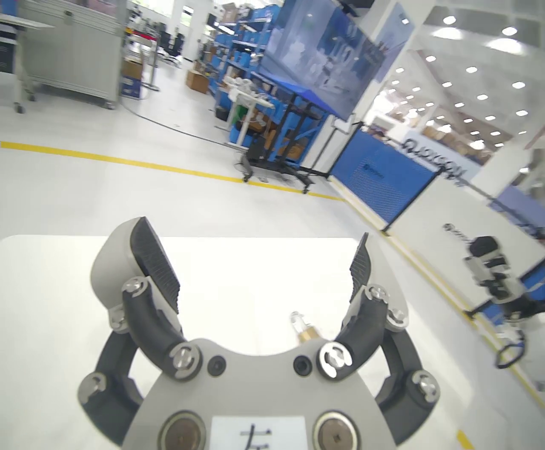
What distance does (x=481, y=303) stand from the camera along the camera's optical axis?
2.155m

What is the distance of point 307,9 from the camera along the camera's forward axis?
164.7 centimetres

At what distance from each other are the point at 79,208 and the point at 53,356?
1.406 metres

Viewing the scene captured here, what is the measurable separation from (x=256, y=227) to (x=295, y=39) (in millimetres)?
1766

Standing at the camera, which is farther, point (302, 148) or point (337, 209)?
point (302, 148)

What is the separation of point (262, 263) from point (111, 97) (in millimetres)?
3201

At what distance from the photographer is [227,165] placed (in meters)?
2.589

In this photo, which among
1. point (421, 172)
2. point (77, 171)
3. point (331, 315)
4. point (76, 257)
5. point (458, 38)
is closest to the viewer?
point (76, 257)

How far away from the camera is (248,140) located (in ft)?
11.055

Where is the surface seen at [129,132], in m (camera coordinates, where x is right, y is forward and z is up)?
(-1.493, 2.171, 1.019)

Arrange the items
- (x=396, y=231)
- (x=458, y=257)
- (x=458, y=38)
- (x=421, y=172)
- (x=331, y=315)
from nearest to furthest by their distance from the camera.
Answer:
(x=331, y=315)
(x=458, y=257)
(x=421, y=172)
(x=396, y=231)
(x=458, y=38)

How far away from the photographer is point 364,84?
2367 millimetres

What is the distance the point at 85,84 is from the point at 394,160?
4.176 meters

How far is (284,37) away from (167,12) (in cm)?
576.8

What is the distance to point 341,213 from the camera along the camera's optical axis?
3.021 meters

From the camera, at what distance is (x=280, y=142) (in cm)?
310.4

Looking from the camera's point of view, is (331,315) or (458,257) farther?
(458,257)

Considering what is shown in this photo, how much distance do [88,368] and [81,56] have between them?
3.297 meters

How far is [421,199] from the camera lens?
2.684m

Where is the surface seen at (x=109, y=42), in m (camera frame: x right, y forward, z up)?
(-1.749, 2.074, 2.048)

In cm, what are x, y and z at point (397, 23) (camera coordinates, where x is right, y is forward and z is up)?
(182.3, 252.4, 276.4)

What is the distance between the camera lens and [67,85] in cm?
213.3

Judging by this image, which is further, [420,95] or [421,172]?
[420,95]
